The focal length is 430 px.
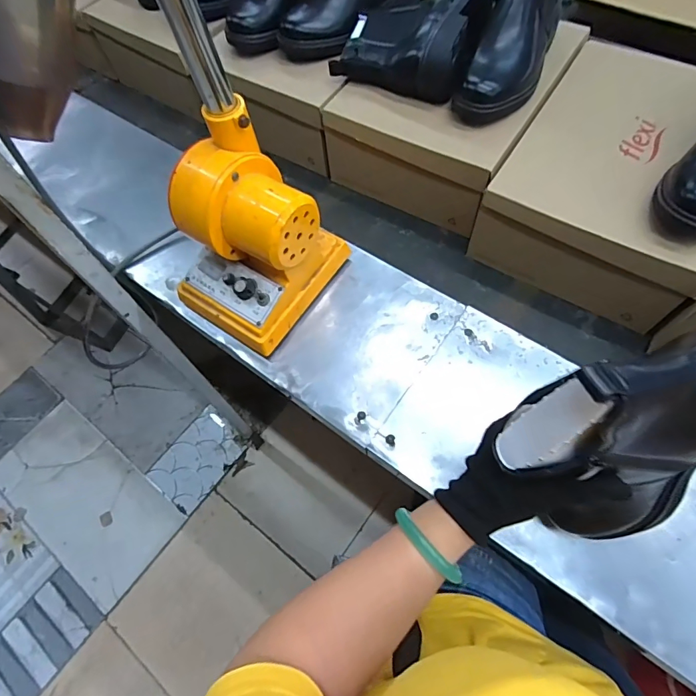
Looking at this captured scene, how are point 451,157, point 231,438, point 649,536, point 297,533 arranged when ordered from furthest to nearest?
point 231,438 > point 297,533 > point 451,157 > point 649,536

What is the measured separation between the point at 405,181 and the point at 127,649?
129.8cm

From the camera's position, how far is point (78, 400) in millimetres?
1438

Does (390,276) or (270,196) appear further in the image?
(390,276)

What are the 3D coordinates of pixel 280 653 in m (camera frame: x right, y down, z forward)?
(-0.047, 0.212, 0.303)

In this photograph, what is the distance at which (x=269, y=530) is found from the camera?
1.20 m

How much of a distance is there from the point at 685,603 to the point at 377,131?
632 millimetres

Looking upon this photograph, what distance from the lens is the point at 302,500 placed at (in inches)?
48.18

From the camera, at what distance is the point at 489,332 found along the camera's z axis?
555 mm

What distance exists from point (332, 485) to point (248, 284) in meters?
0.84

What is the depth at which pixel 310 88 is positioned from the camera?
0.64 meters

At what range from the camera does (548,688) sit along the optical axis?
0.22 m

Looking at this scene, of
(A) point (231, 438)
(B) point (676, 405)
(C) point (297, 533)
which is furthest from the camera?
(A) point (231, 438)

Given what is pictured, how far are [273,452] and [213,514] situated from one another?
0.24 meters

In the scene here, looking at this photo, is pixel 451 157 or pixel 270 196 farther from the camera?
pixel 451 157

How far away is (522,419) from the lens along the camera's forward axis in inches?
11.54

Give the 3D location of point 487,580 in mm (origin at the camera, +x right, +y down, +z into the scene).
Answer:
(150, 251, 471)

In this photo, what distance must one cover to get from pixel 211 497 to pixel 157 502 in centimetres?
16.3

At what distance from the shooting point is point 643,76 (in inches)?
21.08

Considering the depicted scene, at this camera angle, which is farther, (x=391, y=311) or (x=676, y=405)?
(x=391, y=311)

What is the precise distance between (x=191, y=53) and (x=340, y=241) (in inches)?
10.61

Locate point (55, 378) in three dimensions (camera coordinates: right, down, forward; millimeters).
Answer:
(-1001, 105, 1478)

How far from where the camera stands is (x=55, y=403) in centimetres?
143.9
